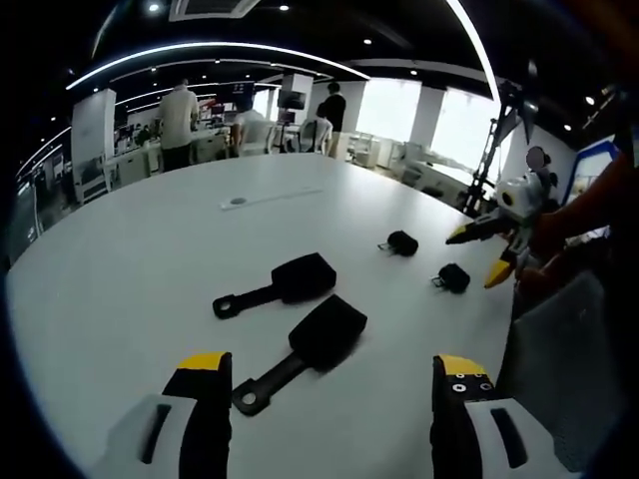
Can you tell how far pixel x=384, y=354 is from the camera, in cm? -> Roughly 20.5 cm
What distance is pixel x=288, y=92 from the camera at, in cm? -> Roughly 261.1 cm
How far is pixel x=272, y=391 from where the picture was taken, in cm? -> Roughly 15.4 cm
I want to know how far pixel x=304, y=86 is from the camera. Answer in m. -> Roughly 4.412 m
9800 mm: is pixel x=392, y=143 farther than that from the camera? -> No
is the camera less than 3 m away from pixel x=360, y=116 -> No
